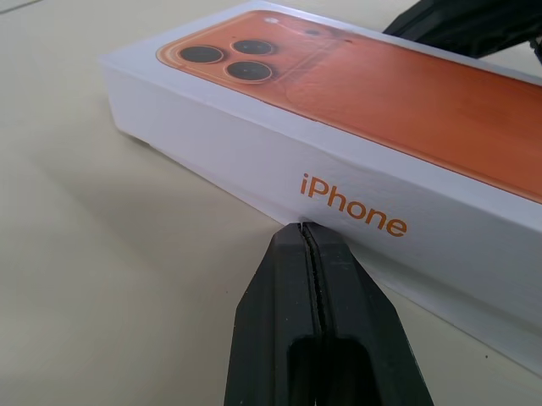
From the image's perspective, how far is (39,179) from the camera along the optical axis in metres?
0.11

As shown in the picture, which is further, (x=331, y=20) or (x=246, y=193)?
(x=331, y=20)

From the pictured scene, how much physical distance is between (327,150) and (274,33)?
78mm

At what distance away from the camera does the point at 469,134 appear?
0.09 m

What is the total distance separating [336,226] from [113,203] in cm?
7.1

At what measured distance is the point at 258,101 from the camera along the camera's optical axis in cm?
9.4

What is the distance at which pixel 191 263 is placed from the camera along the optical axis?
0.10m

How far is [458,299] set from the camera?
8.7 centimetres

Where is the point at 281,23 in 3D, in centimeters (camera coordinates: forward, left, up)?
(14.2, -0.4, 7.8)

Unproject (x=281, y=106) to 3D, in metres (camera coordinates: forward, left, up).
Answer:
(0.092, -0.003, 0.027)

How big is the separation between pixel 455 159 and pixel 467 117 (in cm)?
2.6

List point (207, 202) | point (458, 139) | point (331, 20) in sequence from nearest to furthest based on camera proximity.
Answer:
point (458, 139) → point (207, 202) → point (331, 20)

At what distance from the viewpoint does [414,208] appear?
0.08m

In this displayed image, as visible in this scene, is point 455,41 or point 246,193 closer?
point 246,193

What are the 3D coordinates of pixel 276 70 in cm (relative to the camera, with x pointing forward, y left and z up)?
(10.9, -0.2, 4.4)

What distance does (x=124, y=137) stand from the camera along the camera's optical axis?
12.7 cm

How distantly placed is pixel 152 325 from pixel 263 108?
64 millimetres

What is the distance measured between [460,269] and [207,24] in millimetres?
126

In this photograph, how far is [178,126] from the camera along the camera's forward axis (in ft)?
0.34

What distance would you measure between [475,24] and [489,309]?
116 millimetres

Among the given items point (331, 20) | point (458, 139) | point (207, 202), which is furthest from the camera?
point (331, 20)

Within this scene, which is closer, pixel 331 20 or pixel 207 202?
pixel 207 202

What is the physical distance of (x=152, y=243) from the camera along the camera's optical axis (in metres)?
0.10
